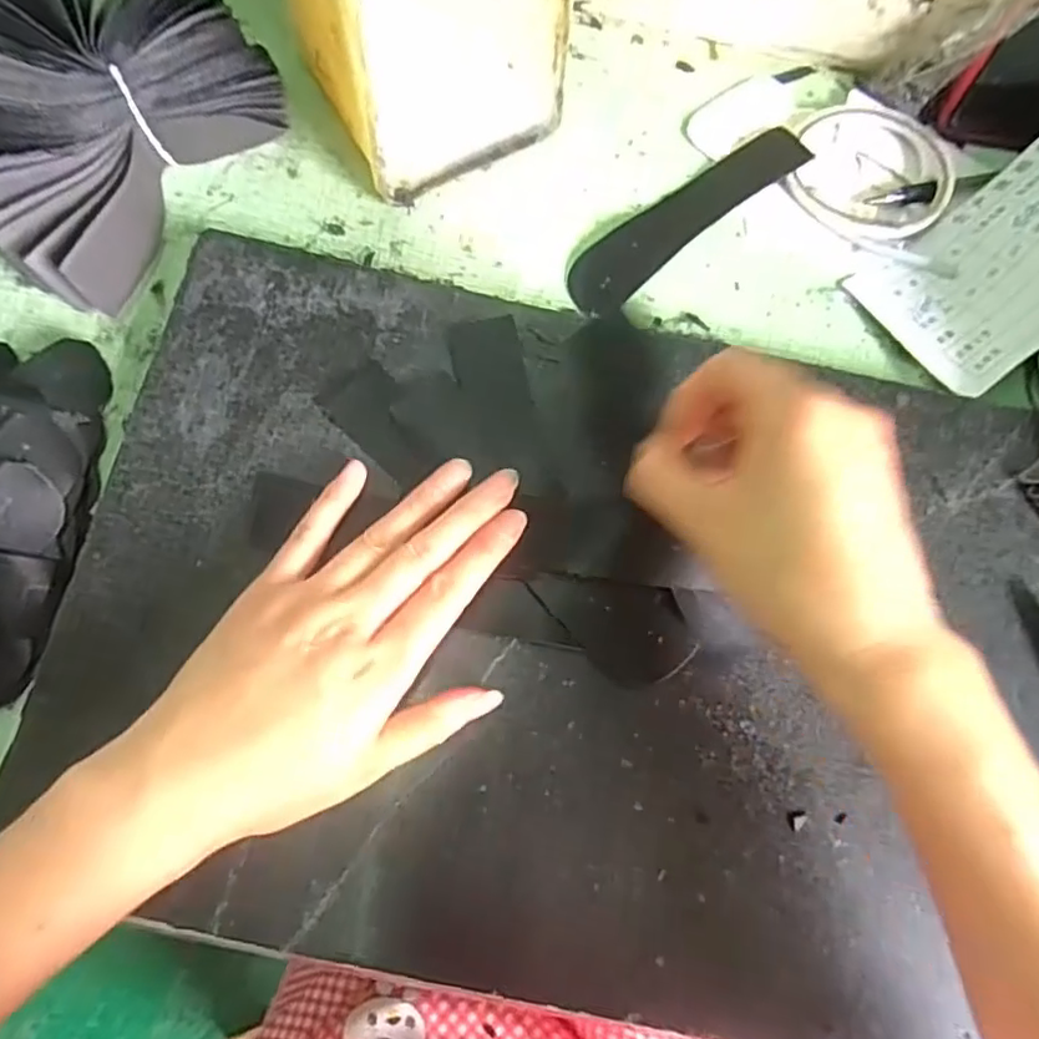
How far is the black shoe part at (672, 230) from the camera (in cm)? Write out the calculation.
Opposite edges: (573, 303), (789, 131)
Actual size ≈ 15.4 cm
Apparent size = √((789 − 573)² + (303 − 131)²) = 276 px
Focal length ≈ 700 px
Distance = focal length × actual size ÷ apparent size = 700 × 15.4 ÷ 276 = 39.1 cm
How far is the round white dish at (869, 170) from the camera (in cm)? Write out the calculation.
Opposite edges: (782, 184), (955, 184)
Actual size ≈ 9.8 cm
Apparent size = 955 − 782 = 173 px
Distance = focal length × actual size ÷ apparent size = 700 × 9.8 ÷ 173 = 39.7 cm
